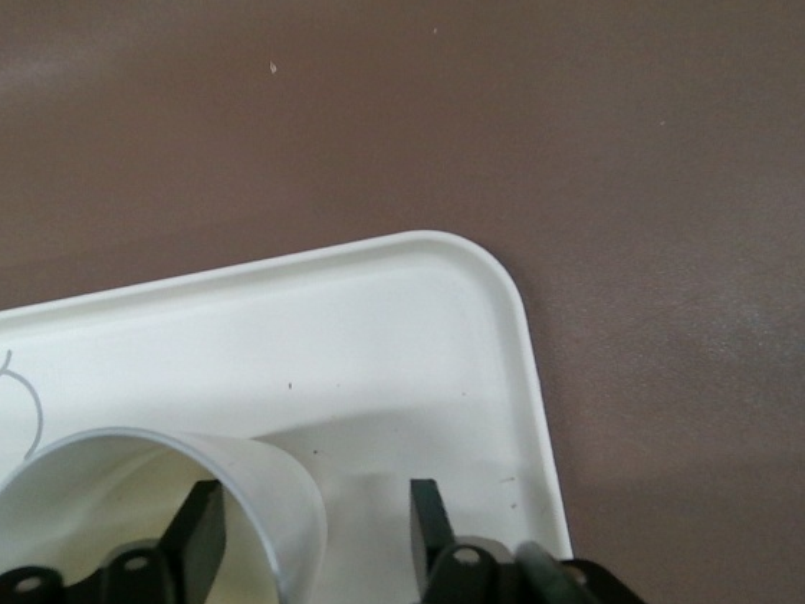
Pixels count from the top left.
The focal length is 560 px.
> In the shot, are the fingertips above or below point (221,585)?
above
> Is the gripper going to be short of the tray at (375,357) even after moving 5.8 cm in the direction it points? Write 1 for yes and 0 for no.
0
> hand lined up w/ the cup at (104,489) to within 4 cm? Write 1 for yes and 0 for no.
0
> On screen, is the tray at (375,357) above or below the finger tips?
above
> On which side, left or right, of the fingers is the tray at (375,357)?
right
